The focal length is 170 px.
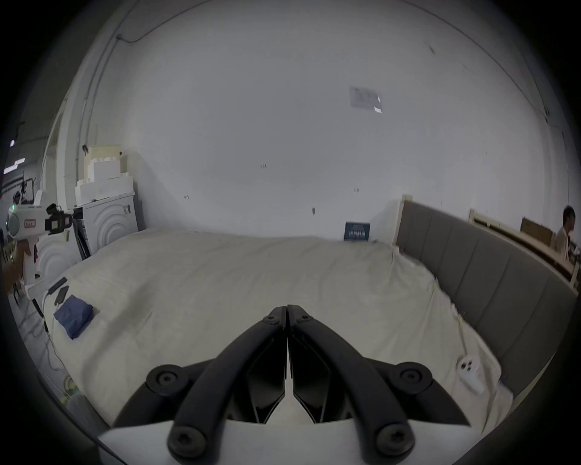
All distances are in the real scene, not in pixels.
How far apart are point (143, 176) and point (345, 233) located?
1.830m

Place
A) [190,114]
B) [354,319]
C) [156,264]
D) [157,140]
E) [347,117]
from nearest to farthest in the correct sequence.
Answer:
[354,319], [156,264], [347,117], [190,114], [157,140]

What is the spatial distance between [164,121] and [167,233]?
0.958m

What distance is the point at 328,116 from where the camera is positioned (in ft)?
3.008

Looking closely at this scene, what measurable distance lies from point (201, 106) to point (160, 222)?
1.062 m

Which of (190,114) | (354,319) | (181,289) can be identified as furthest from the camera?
(190,114)

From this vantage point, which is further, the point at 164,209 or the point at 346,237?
the point at 164,209

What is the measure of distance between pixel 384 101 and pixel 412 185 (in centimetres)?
62.0

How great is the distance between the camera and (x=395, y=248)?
34.10 inches

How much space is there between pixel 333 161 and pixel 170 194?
4.270ft

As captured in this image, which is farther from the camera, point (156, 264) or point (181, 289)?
point (156, 264)

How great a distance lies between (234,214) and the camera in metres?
1.185

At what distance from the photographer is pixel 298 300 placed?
0.541 m

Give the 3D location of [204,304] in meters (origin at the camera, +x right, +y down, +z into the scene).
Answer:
(-0.282, 0.232, 0.485)

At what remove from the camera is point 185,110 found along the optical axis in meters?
0.961

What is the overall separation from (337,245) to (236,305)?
27.17 inches

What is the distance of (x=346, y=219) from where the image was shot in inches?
43.82

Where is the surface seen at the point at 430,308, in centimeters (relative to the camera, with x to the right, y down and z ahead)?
(47.4, 25.4, 42.0)

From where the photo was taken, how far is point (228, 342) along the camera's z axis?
366 millimetres

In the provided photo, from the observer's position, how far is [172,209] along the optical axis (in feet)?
4.042

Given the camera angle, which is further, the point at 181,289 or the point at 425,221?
the point at 425,221

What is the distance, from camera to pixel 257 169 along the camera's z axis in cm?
107.4

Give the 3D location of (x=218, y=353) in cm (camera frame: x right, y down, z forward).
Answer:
(-17.9, 29.5, 33.2)
